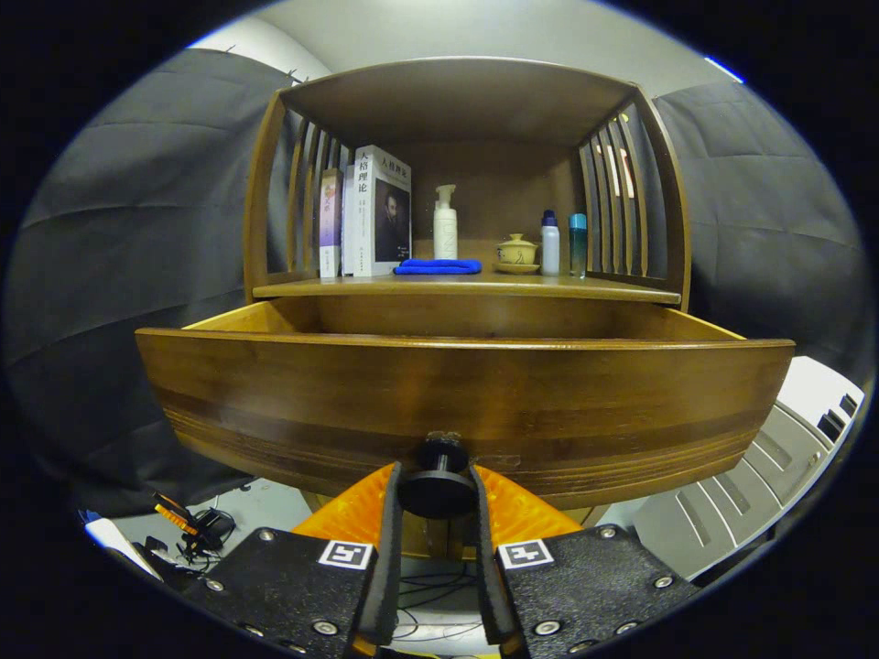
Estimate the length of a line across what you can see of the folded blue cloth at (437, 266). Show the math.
True span ~ 14.3 cm
Edges: (397, 266), (482, 266)
Apparent span = 482 - 397 = 85 px
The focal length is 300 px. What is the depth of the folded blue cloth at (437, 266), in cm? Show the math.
Distance from the camera = focal length * true span / apparent span = 300 * 14.3 / 85 = 50.5 cm
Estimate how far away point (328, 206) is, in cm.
45.7
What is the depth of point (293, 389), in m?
0.148
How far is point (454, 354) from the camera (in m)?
0.129
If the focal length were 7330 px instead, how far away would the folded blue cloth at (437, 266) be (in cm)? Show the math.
Distance from the camera = focal length * true span / apparent span = 7330 * 14.3 / 85 = 1233.2 cm
